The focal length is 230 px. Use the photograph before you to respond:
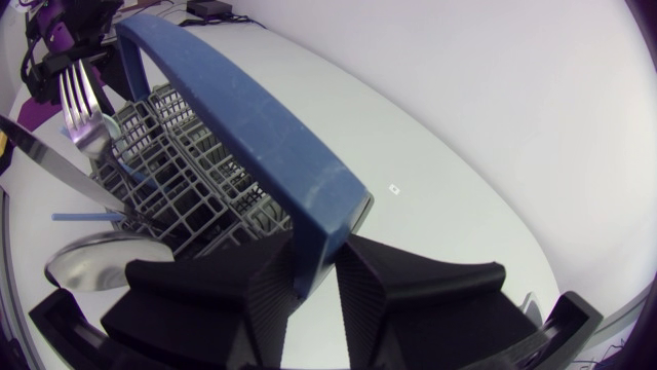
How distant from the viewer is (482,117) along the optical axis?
17.47 inches

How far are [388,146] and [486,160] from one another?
294mm

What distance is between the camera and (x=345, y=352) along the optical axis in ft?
0.641

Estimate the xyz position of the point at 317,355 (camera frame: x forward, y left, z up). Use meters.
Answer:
(0.188, 0.001, -0.188)

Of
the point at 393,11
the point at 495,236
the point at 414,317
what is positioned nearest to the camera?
the point at 414,317

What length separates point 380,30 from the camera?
0.505 metres

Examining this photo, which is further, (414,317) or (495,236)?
(495,236)

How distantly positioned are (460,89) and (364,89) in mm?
243

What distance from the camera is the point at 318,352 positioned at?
0.626ft

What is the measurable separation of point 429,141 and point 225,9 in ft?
2.857

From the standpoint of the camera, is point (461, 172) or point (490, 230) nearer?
point (490, 230)

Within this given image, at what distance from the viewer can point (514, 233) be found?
15.46 inches

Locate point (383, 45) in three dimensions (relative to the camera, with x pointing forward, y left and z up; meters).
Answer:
(0.525, -0.167, 0.330)

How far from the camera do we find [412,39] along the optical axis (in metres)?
0.468

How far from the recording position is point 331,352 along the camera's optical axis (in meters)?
0.193

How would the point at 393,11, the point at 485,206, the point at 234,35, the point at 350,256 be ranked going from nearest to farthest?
the point at 350,256 → the point at 485,206 → the point at 393,11 → the point at 234,35

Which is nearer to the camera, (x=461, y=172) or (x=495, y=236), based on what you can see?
(x=495, y=236)

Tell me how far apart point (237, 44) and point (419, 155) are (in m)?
0.559

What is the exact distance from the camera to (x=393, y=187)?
37.0 centimetres

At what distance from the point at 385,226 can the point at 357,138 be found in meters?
0.178

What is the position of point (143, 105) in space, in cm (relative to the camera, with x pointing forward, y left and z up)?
(16.4, 16.2, 6.3)

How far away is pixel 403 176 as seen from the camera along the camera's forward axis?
394 mm

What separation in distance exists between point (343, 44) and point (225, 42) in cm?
34.2
